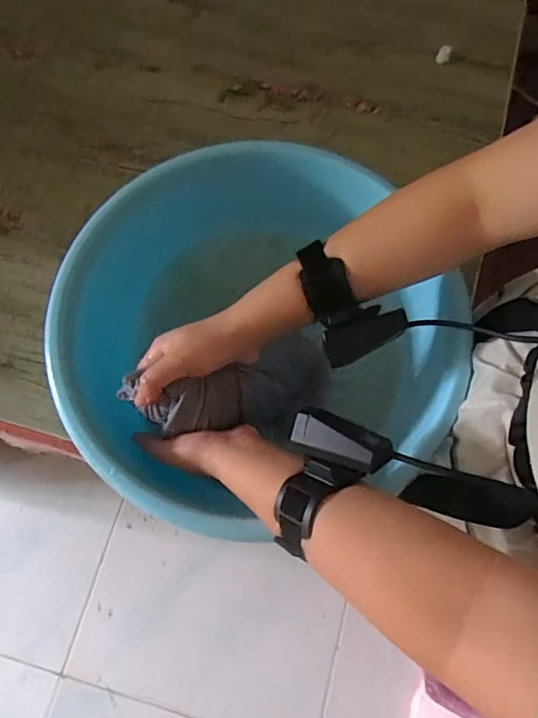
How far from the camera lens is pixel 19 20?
30.07 inches

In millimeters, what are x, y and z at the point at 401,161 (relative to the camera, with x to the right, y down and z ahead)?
(198, -295, 734)

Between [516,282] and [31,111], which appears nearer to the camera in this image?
[516,282]

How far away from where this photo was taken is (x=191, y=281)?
2.048ft

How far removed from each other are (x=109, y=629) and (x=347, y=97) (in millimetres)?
1307

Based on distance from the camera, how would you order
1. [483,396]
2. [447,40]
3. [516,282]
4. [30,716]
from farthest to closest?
1. [30,716]
2. [447,40]
3. [516,282]
4. [483,396]

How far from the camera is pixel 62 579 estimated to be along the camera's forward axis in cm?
129.8

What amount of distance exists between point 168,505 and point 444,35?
35.48 inches

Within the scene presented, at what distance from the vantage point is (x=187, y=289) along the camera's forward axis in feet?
2.058

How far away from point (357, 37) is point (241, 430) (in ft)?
2.486

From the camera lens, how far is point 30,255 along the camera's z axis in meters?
0.648

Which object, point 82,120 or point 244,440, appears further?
point 82,120

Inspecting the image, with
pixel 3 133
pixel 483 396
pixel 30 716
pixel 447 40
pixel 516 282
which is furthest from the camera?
pixel 30 716

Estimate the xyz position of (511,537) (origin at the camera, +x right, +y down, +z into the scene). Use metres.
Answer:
(0.185, 0.135, 0.374)

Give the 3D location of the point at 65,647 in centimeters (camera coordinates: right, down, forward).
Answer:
(-51.3, 72.6, 123.9)

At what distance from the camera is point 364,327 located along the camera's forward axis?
0.412m

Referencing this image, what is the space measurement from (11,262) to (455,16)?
0.856m

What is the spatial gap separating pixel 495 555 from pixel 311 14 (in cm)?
90.5

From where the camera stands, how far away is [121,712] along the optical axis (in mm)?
1212

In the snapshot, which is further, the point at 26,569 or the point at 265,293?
the point at 26,569

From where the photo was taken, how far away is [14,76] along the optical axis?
74.7 centimetres

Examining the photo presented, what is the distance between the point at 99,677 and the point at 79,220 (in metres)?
1.137

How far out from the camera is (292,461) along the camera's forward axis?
0.388m
